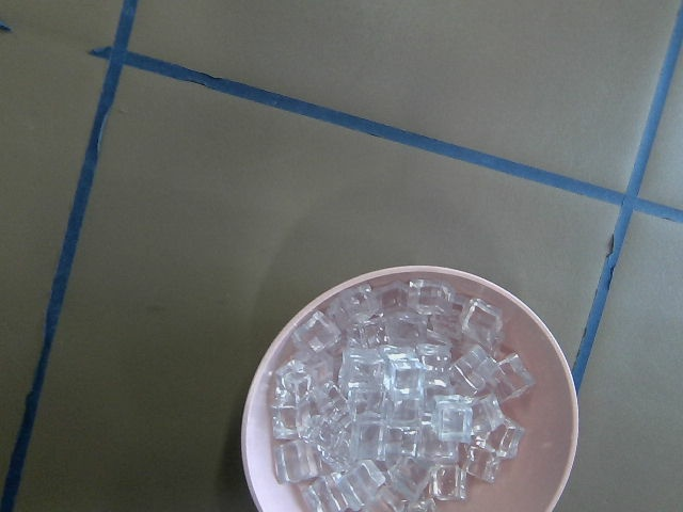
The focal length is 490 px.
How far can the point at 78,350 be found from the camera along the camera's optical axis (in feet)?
1.20

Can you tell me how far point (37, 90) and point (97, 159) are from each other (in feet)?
0.20

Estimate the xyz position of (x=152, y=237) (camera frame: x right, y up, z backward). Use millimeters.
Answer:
(-140, 13, -363)

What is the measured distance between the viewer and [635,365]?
40.8 cm

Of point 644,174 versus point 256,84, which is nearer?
point 256,84

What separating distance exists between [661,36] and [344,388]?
0.37 metres

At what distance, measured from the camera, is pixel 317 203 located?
1.222 feet

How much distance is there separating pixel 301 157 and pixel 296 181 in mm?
19

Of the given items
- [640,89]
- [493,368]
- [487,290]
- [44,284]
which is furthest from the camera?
[640,89]

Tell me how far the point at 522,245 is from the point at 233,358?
24.2 cm

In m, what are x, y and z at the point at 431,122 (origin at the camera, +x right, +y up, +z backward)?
(0.068, 0.101, -0.376)

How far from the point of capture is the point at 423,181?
0.38 m

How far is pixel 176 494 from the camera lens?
1.243 feet

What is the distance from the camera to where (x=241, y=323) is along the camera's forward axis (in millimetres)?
374

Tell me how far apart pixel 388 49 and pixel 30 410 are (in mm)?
378

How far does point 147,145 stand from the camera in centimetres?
35.8

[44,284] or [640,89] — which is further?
[640,89]

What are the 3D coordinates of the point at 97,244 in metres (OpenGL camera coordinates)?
(-0.179, 0.007, -0.360)

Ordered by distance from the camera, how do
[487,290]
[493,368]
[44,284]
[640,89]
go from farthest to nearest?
[640,89], [44,284], [493,368], [487,290]

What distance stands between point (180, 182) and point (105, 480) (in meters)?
0.23

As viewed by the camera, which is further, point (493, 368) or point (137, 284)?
point (137, 284)

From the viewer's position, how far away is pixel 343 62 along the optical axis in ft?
1.20

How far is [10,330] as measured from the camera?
358mm
